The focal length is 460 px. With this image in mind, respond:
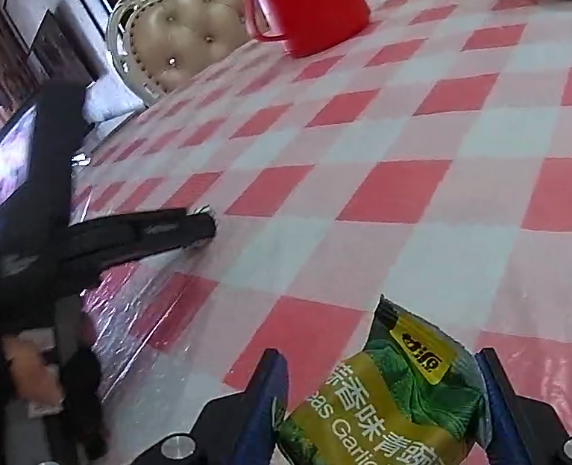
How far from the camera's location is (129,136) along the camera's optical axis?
801 millimetres

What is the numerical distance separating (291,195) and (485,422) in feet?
0.782

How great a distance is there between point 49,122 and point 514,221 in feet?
0.750

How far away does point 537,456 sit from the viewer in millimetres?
66

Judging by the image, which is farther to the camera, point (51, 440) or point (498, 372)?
point (51, 440)

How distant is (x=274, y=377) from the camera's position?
109mm

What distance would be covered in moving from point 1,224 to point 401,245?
0.654 feet

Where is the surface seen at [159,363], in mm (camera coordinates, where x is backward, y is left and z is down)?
(-251, 75, 73)

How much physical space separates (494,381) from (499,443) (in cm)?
1.6

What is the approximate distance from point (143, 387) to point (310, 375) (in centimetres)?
11.0

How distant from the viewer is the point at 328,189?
0.978 ft

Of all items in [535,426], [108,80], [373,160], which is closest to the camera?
[535,426]

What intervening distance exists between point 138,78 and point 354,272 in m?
1.213

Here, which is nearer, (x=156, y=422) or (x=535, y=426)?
(x=535, y=426)

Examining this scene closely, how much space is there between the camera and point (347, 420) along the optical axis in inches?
3.75

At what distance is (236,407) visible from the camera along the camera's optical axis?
3.68 inches

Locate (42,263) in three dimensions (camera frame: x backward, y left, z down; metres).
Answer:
(-0.183, 0.109, 0.013)

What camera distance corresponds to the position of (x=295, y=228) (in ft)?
0.921

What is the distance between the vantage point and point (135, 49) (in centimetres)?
122.1

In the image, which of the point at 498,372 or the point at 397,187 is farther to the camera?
the point at 397,187

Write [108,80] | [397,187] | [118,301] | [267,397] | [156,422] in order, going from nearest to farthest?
1. [267,397]
2. [156,422]
3. [397,187]
4. [118,301]
5. [108,80]

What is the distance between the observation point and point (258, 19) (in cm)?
61.3

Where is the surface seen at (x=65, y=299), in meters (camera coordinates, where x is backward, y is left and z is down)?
(-0.192, 0.102, 0.029)
